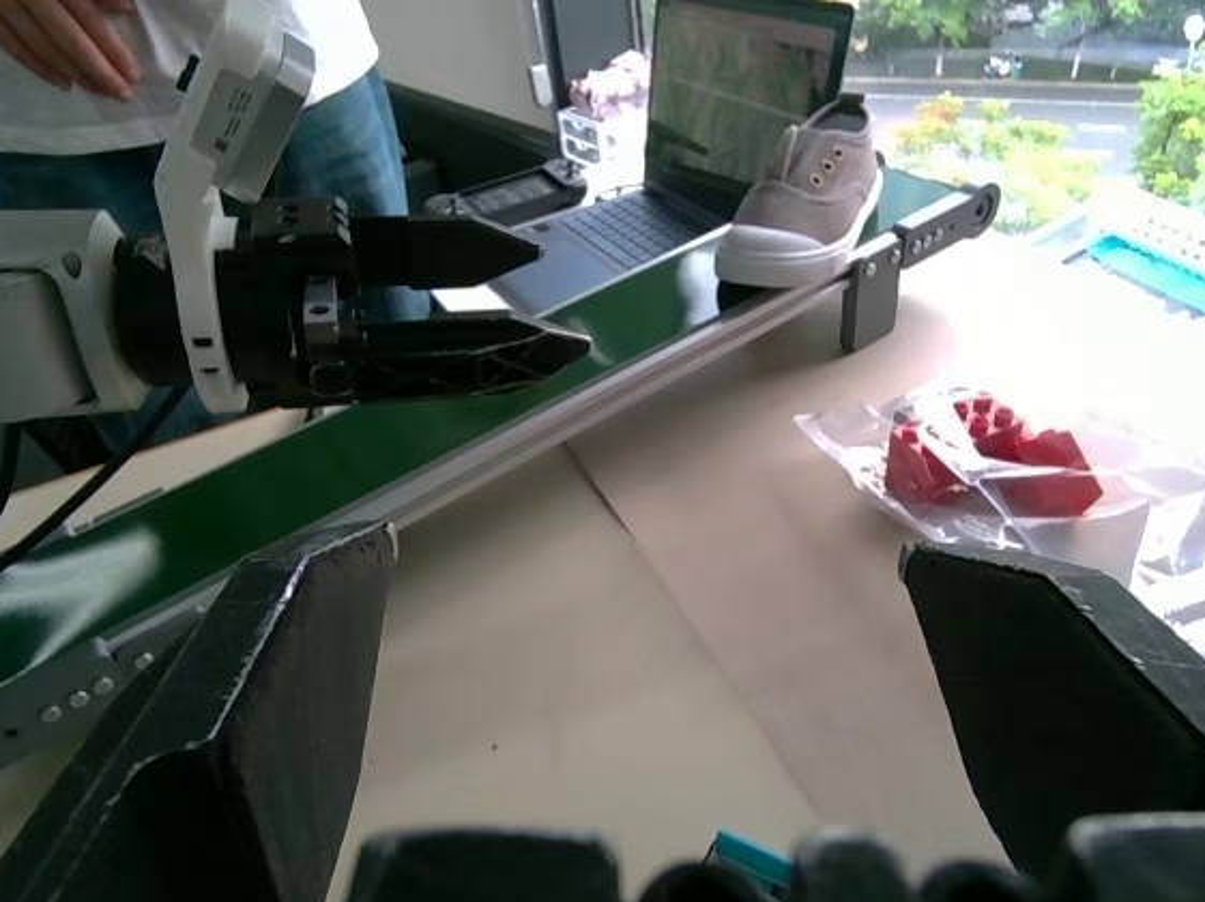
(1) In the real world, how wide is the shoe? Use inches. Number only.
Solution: 2.5
